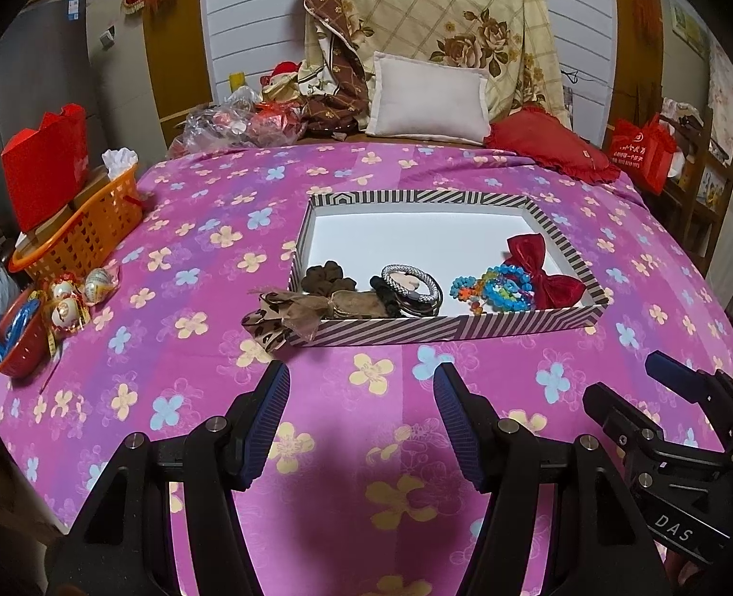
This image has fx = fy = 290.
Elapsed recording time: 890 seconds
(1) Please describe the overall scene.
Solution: A broad surface covered with a purple cloth patterned with yellow and blue flowers holds a shallow white tray containing hair accessories and beaded items. An orange basket stands to the left, while a pale cushion and a red cushion lie towards the back. Black gripper jaws are visible in the foreground, one group of which bears the letters "DAS".
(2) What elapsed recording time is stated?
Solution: The stated elapsed recording time is 890 seconds.
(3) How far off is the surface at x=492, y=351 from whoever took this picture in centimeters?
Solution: 25.1
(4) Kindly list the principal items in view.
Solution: Tray, hair accessories, bracelets, cushions, orange basket, red bag, floral cloth, gripper jaws.
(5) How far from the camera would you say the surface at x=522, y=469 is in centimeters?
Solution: 5.8
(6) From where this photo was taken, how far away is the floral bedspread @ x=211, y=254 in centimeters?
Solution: 36.6
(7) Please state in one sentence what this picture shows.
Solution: The picture shows black gripper fingers in front of a striped-edged tray of hair accessories and bracelets, which rests on a purple floral cloth.
